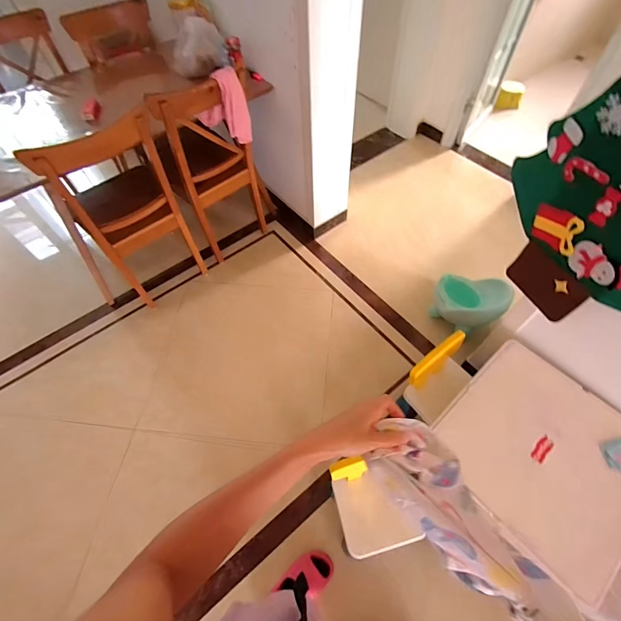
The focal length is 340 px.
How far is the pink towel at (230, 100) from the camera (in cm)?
135.4
